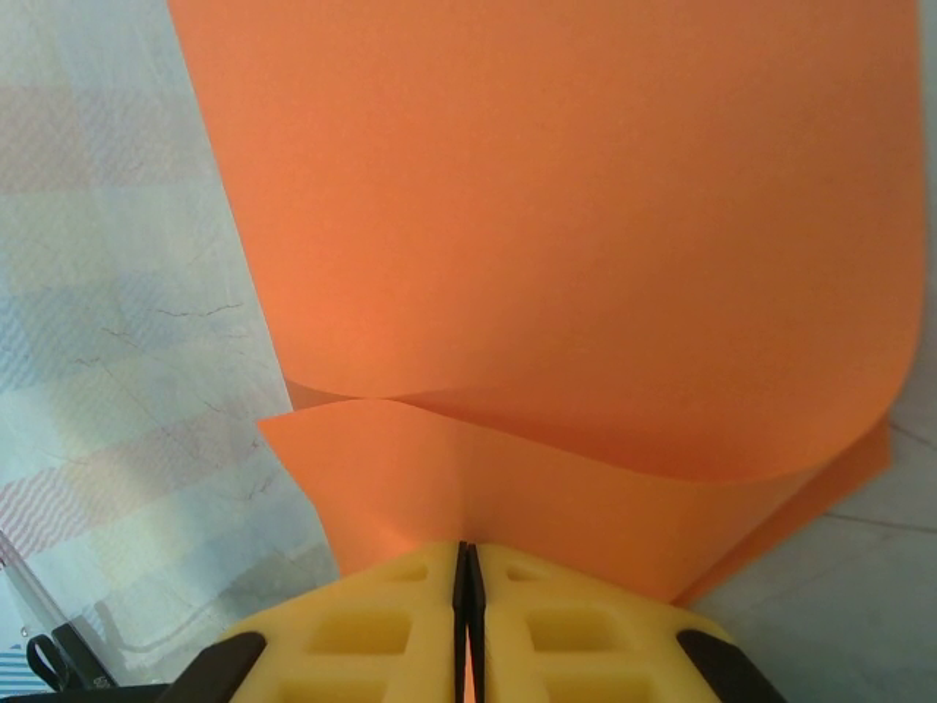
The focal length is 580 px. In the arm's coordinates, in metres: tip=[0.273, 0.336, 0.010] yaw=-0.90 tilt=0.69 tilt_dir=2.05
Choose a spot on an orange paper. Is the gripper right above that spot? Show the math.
Orange paper: pixel (612, 235)
Going straight down, the gripper lands at: (476, 565)
Offset right in the picture: about 0.021 m
Offset up in the picture: about 0.055 m
Picture right, in the arm's axes = (cos(yaw), sin(yaw)) = (cos(-0.90), sin(-0.90)) = (0.622, -0.783)
Picture up, in the arm's axes = (-sin(yaw), cos(yaw)) = (0.783, 0.622)
Move = offset right * picture right + offset up * picture up = 0.021 * (0.622, -0.783) + 0.055 * (0.783, 0.622) = (0.056, 0.018) m
Target = tip + move = (0.273, 0.336) + (0.056, 0.018) = (0.329, 0.354) m
Distance to move = sqrt(0.056^2 + 0.018^2) = 0.059 m
Lined up (within 0.02 m)? 0.059 >= 0.02, so no
